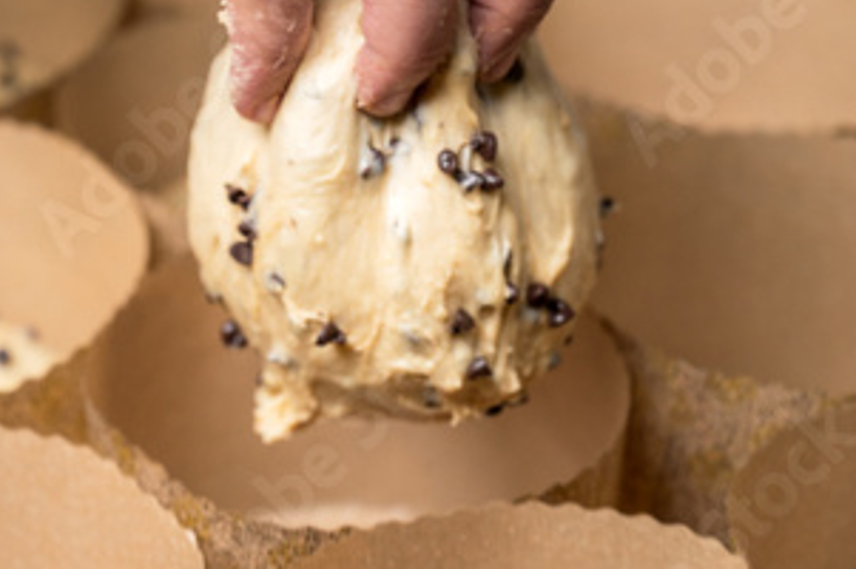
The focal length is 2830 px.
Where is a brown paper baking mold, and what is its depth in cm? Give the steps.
Location: (331, 462)
Edges: (92, 416), (615, 462)
Apparent size = √((615 − 92)² + (462 − 416)²) = 525 px
Actual size ≈ 17.8 cm
Depth = focal length × actual size / apparent size = 2830 × 17.8 / 525 = 96.0 cm
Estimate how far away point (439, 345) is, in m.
0.787
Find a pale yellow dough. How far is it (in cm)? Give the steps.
Location: (393, 237)
Edges: (189, 180), (592, 283)
Apparent size = √((592 − 189)² + (283 − 180)²) = 416 px
Actual size ≈ 11.6 cm
Depth = focal length × actual size / apparent size = 2830 × 11.6 / 416 = 78.9 cm
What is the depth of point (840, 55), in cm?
119.2
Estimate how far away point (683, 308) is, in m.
1.055
